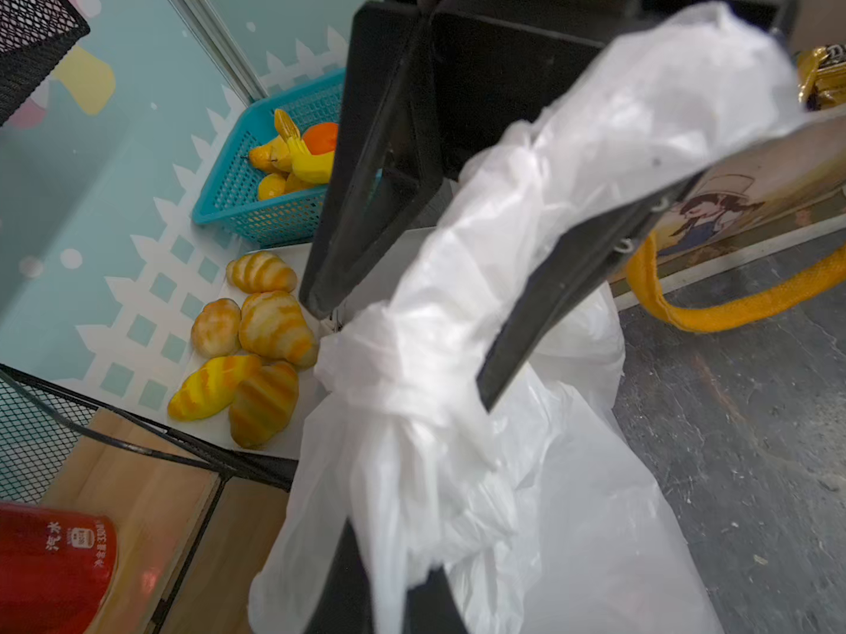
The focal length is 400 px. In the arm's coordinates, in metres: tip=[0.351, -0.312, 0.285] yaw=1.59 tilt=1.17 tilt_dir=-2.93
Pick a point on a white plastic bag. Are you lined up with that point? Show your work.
White plastic bag: pixel (642, 101)
Spot straight below the gripper: (538, 572)
Error right in the picture ≈ 0.071 m
Error up in the picture ≈ 0.048 m
Picture right, in the arm's axes = (cos(yaw), sin(yaw)) = (cos(1.59), sin(1.59)) = (-0.019, 1.000)
Picture up, in the arm's axes = (-sin(yaw), cos(yaw)) = (-1.000, -0.019)
Move = error right · picture right + error up · picture up = 0.071 · (-0.019, 1.000) + 0.048 · (-1.000, -0.019) = (-0.049, 0.070) m
Goal = tip + move = (0.351, -0.312) + (-0.049, 0.070) = (0.302, -0.242) m
Distance to move = √((-0.049)² + 0.070²) = 0.085 m
Lined up (within 0.02 m)? 0.085 ≥ 0.02, so no
